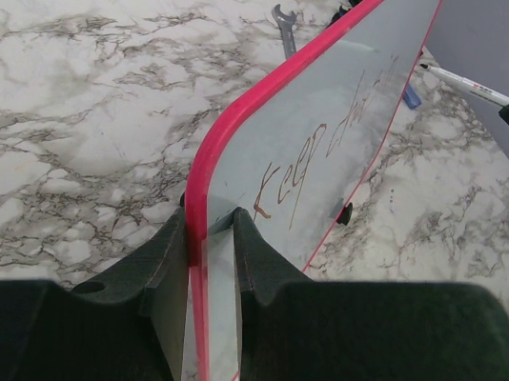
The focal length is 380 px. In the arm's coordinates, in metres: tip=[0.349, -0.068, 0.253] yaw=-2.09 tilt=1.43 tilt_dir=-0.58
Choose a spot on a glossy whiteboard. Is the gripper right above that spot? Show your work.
Glossy whiteboard: at (288, 153)
Going straight down, the gripper lands at: (212, 217)
Gap right in the image ≈ 0.033 m
Gap up in the image ≈ 0.034 m
Image right, in the arm's axes = (cos(yaw), sin(yaw)) = (cos(-2.09), sin(-2.09)) = (-0.496, -0.868)
Image up, in the arm's axes = (-sin(yaw), cos(yaw)) = (0.868, -0.496)
Move = gap right × image right + gap up × image up = 0.033 × (-0.496, -0.868) + 0.034 × (0.868, -0.496) = (0.013, -0.046) m
New position = tip + move = (0.349, -0.068) + (0.013, -0.046) = (0.362, -0.114) m
Distance to move = √(0.013² + (-0.046)²) = 0.048 m
Lined up (within 0.02 m)? 0.048 ≥ 0.02, so no
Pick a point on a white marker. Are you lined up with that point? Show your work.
White marker: at (461, 84)
Going straight down, the gripper lands at: (212, 217)
Gap right in the image ≈ 0.224 m
Gap up in the image ≈ 0.162 m
Image right, in the arm's axes = (cos(yaw), sin(yaw)) = (cos(-2.09), sin(-2.09)) = (-0.496, -0.868)
Image up, in the arm's axes = (-sin(yaw), cos(yaw)) = (0.868, -0.496)
Move = gap right × image right + gap up × image up = 0.224 × (-0.496, -0.868) + 0.162 × (0.868, -0.496) = (0.030, -0.275) m
New position = tip + move = (0.349, -0.068) + (0.030, -0.275) = (0.379, -0.343) m
Distance to move = √(0.030² + (-0.275)²) = 0.277 m
Lined up (within 0.02 m)? 0.277 ≥ 0.02, so no
